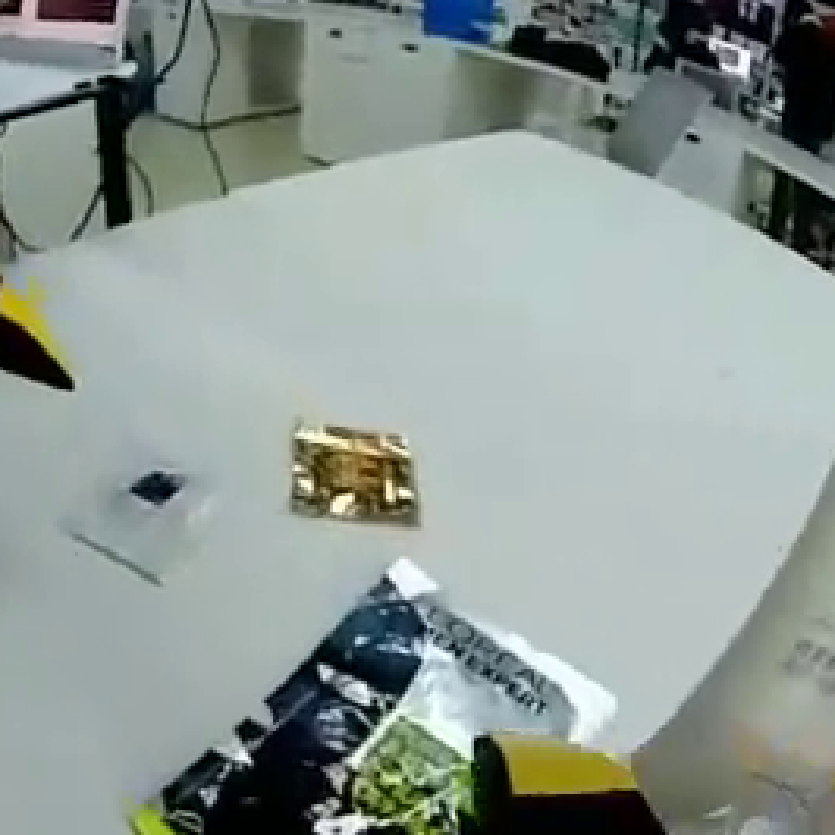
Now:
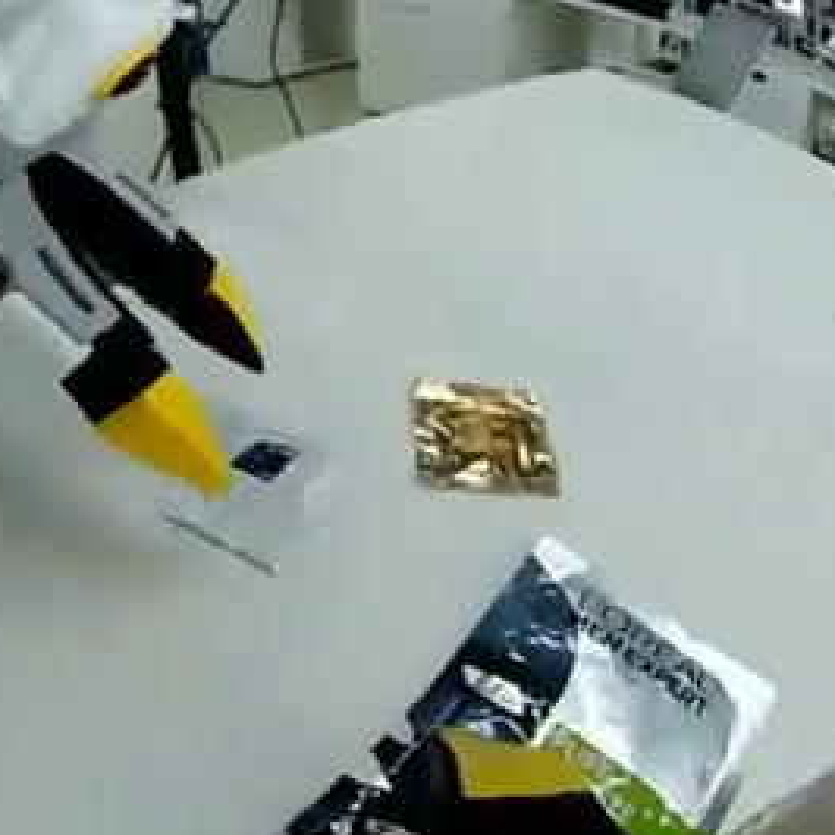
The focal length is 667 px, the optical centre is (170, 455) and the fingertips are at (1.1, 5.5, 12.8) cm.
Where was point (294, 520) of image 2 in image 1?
[179, 539]
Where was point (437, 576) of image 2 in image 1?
[302, 589]
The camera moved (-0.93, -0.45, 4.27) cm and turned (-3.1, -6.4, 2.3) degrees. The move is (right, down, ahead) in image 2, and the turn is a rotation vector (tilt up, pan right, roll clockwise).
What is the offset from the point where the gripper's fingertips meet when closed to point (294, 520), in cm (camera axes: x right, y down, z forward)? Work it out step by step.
Match in image 1: (179, 539)
Lens distortion: small
With the camera's turn undone = (179, 539) rotated by (3.1, 6.4, -2.3) degrees = (256, 501)
Disparity in x = 256 - 294 = -38 px
Pixels from centre = 256 - 170 = 86 px
Depth = (focal length × move right - pixels from centre × move ahead) / disparity = (667 × (-0.93) - 86 × 4.27) / (-38) = (-620.31 - 367.22) / (-38) = -987.53 / (-38) = 26.0 cm
Right of the camera = (x - centre x) × depth / focal length = (294 - 170) × 26.0 / 667 = 4.8 cm
Down from the camera = (y - centre y) × depth / focal length = (520 - 455) × 26.0 / 667 = 2.5 cm
Offset = (right, down, depth) - fingertips = (4.8, 2.5, 26.0) - (1.1, 5.5, 12.8) = (3.7, -3.0, 13.2) cm
Between the fingers? no
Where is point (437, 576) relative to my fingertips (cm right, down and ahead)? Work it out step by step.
Match in image 1: (302, 589)
Lens distortion: too large to triangulate
Depth ≈ 22.5 cm
Right of the camera ≈ 9.7 cm
Down from the camera ≈ 4.4 cm
Offset = (right, down, depth) - fingertips = (9.7, 4.4, 22.5) - (1.1, 5.5, 12.8) = (8.6, -1.1, 9.7) cm
Between the fingers? no
